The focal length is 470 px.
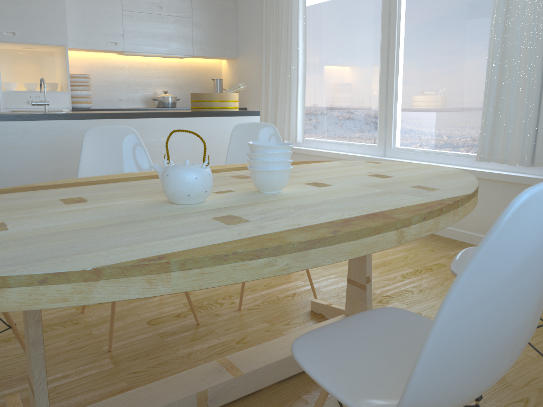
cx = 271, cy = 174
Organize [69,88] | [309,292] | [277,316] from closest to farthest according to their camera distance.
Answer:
[277,316]
[309,292]
[69,88]

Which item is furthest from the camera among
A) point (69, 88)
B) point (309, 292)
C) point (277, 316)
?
point (69, 88)

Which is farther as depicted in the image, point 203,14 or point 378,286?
point 203,14

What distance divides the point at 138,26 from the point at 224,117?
220cm

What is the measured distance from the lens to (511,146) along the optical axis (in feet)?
9.79

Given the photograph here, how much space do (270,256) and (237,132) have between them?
5.89 feet

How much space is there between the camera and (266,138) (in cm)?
274

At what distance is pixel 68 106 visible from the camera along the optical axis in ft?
14.9

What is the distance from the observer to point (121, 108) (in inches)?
191

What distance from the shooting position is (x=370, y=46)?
13.6 ft

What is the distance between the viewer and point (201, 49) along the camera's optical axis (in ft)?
18.0

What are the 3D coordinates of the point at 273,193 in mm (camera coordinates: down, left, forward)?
(63, -8, 1500)

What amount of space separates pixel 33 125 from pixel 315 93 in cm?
280

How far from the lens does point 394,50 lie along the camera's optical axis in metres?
3.89

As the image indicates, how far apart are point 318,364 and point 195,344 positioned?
113 centimetres

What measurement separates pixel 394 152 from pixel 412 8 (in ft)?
3.82

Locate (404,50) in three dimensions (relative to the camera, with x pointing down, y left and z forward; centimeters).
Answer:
(-102, -109, 385)

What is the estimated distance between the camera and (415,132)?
3.83 m

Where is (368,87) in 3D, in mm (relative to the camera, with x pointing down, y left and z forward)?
(-772, -866, 4202)

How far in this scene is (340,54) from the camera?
4.45 m

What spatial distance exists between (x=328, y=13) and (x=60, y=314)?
3.54 meters

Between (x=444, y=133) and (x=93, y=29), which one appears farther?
(x=93, y=29)

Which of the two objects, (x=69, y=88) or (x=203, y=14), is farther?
(x=203, y=14)
